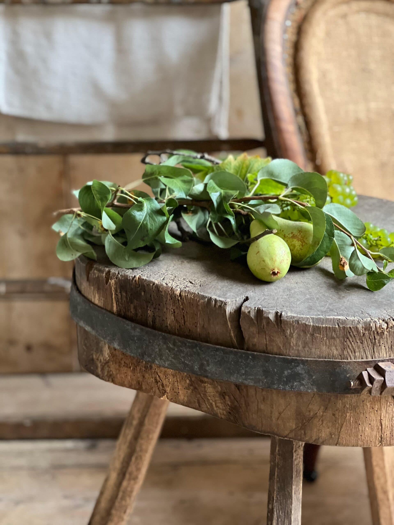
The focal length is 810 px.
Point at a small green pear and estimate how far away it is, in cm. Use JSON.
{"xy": [267, 255], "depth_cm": 93.0}
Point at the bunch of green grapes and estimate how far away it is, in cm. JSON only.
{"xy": [294, 209], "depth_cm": 103.5}
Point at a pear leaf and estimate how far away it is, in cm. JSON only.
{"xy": [318, 236], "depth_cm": 95.4}
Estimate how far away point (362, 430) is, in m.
0.896
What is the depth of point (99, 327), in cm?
98.9
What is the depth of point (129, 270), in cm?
97.6
